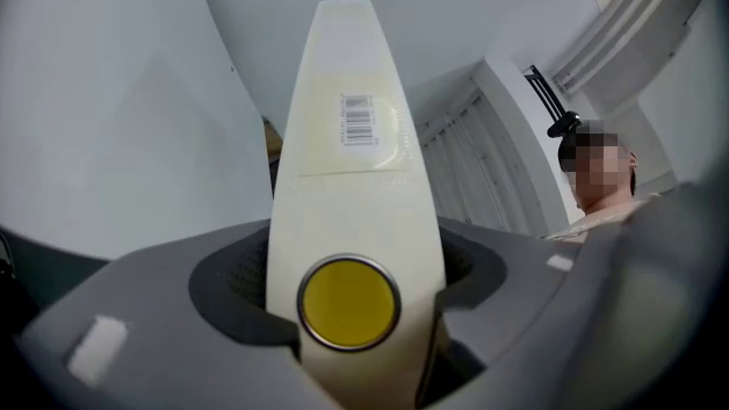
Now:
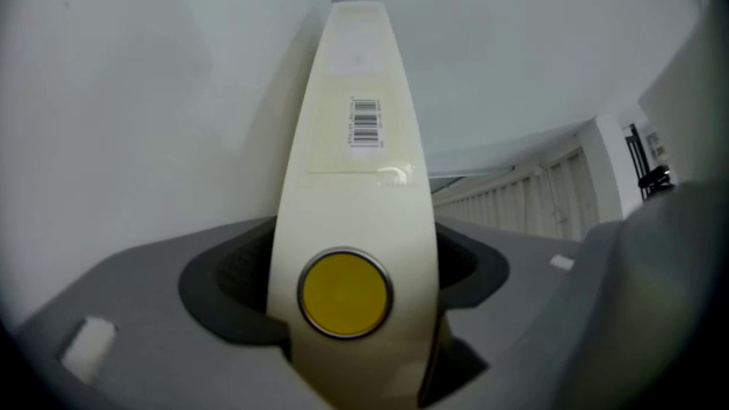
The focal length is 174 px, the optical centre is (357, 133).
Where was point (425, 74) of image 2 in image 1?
[294, 33]
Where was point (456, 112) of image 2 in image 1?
hidden
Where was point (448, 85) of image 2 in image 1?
hidden
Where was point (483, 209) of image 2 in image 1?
hidden
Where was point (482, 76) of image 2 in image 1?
hidden
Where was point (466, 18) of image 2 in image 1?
out of view
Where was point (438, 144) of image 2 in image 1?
hidden
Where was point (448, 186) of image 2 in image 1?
hidden
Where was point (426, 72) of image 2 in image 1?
[294, 31]
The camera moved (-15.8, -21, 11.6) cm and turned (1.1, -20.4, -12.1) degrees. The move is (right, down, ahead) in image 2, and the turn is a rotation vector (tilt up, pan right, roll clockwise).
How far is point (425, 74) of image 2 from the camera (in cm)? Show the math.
Same point in image 1: (294, 33)
Lens distortion: too large to triangulate
Depth ≈ 54.8 cm
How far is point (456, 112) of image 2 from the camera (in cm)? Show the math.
Same point in image 1: hidden, so can't triangulate
Depth ≈ 72.1 cm
